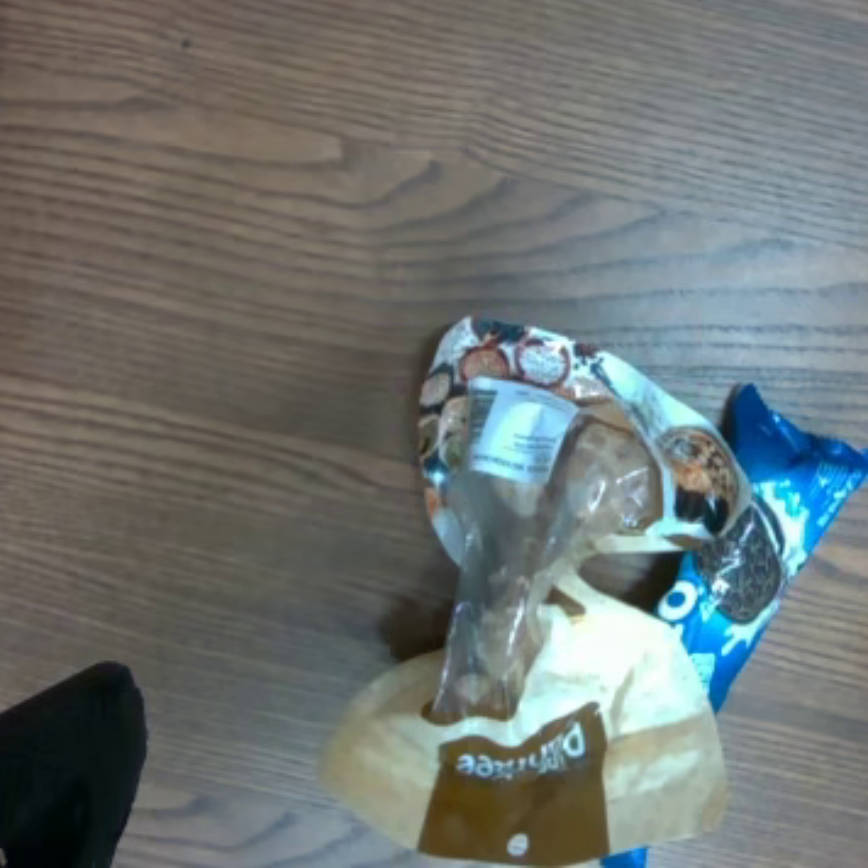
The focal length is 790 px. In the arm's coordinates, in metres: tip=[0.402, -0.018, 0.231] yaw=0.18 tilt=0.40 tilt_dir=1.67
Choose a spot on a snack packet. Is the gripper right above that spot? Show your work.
Snack packet: pixel (522, 754)
Spot straight below the gripper: (530, 496)
Error right in the picture ≈ -0.002 m
Error up in the picture ≈ -0.094 m
Picture right, in the arm's axes = (cos(yaw), sin(yaw)) = (cos(0.18), sin(0.18)) = (0.984, 0.179)
Picture up, in the arm's axes = (-sin(yaw), cos(yaw)) = (-0.179, 0.984)
Move = error right × picture right + error up × picture up = -0.002 × (0.984, 0.179) + (-0.094) × (-0.179, 0.984) = (0.015, -0.093) m
Target = tip + move = (0.402, -0.018) + (0.015, -0.093) = (0.417, -0.111) m
Distance to move = √(0.015² + (-0.093)²) = 0.094 m
Lined up (within 0.02 m)? 0.094 ≥ 0.02, so no
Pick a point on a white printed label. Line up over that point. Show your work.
White printed label: pixel (522, 415)
Spot straight below the gripper: (530, 496)
Error right in the picture ≈ -0.002 m
Error up in the picture ≈ 0.029 m
Picture right, in the arm's axes = (cos(yaw), sin(yaw)) = (cos(0.18), sin(0.18)) = (0.984, 0.179)
Picture up, in the arm's axes = (-sin(yaw), cos(yaw)) = (-0.179, 0.984)
Move = error right × picture right + error up × picture up = -0.002 × (0.984, 0.179) + 0.029 × (-0.179, 0.984) = (-0.007, 0.028) m
Target = tip + move = (0.402, -0.018) + (-0.007, 0.028) = (0.395, 0.010) m
Distance to move = √((-0.007)² + 0.028²) = 0.029 m
Lined up before moving (within 0.02 m)? 0.029 ≥ 0.02, so no
